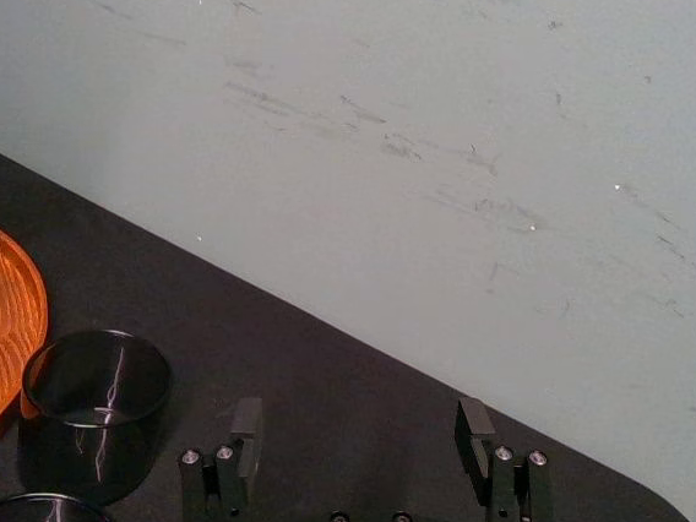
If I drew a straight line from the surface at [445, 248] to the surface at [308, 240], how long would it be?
~119 millimetres
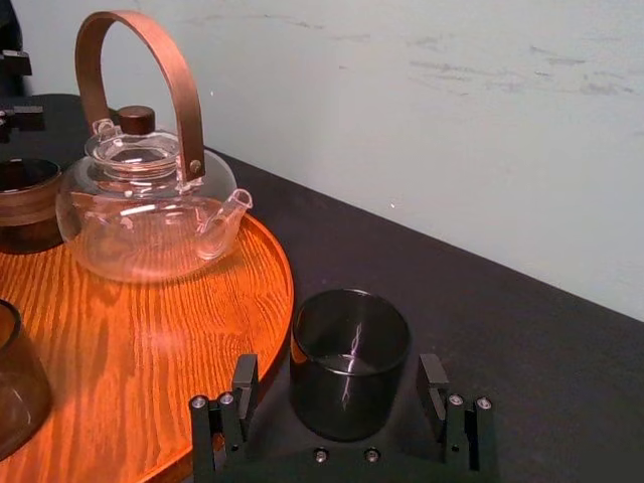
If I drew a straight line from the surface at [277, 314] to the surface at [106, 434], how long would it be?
~131 millimetres
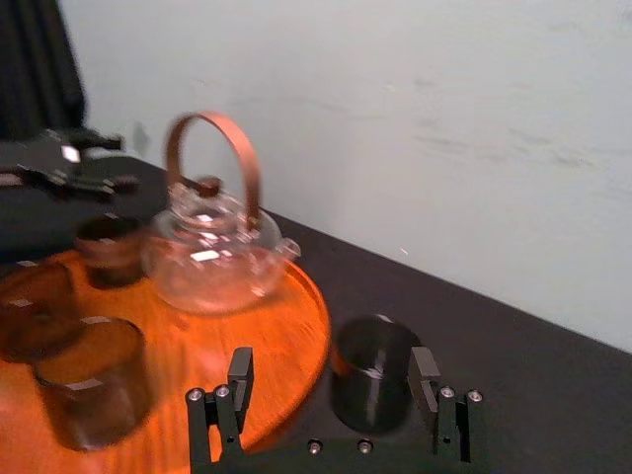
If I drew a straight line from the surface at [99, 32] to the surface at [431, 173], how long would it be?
~813 millimetres
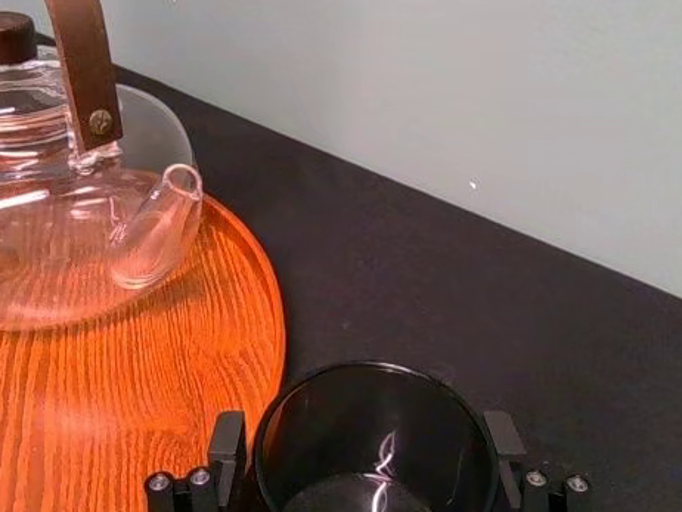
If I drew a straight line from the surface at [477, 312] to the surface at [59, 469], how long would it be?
~199 millimetres
